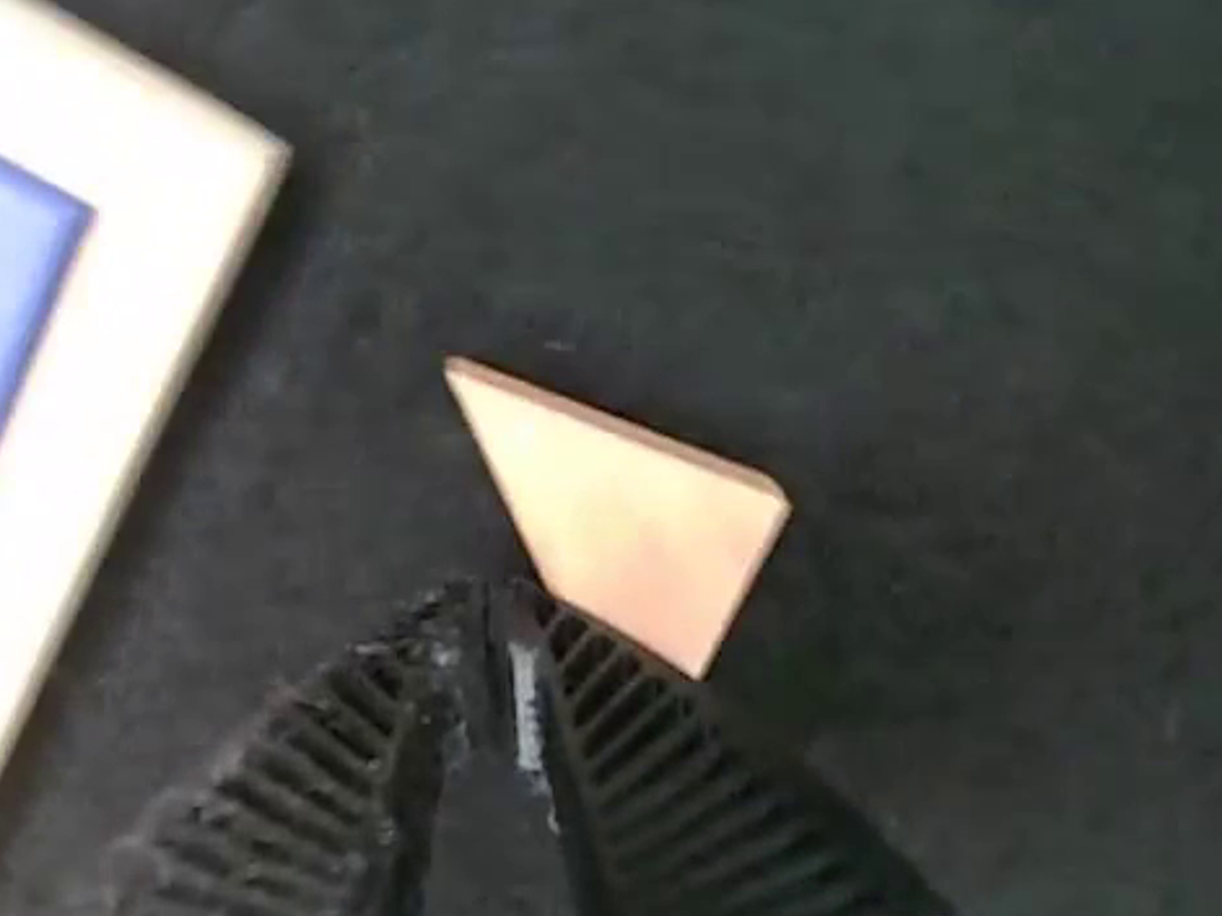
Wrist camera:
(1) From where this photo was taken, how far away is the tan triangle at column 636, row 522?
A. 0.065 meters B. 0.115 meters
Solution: B. 0.115 meters
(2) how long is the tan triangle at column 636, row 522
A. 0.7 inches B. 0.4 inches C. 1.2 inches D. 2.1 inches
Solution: C. 1.2 inches
